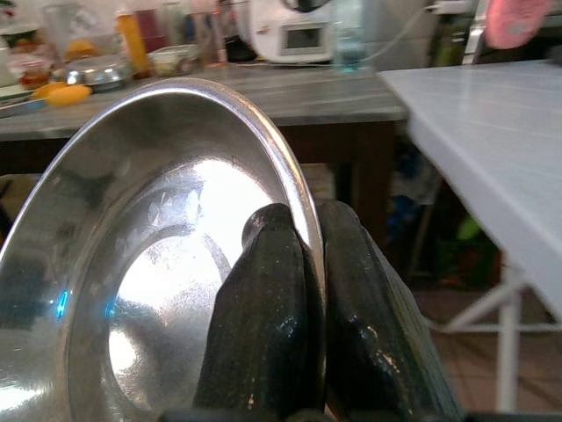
(1) Taking depth into account, what's the distance between the spot at pixel column 32, row 108 and the spot at pixel column 359, row 204, in cm? Number only.
Solution: 72.1
(2) which one is more distant the spot at pixel column 356, row 236 or the steel bowl at column 131, row 298
Solution: steel bowl at column 131, row 298
(3) Which is closest to the camera between the spot at pixel column 32, row 108 and the spot at pixel column 359, row 204?
Solution: spot at pixel column 359, row 204
(4) quick q: the spot at pixel column 462, row 182 farther from cam than the spot at pixel column 55, row 98?
Solution: no
(5) Which one is closer up, the spot at pixel column 331, row 61 or the spot at pixel column 46, row 362?
Solution: spot at pixel column 46, row 362
(6) How much distance lies between the spot at pixel column 356, row 236 and the steel bowl at column 131, row 298, point to point, in cm? Number only.
Solution: 12.2
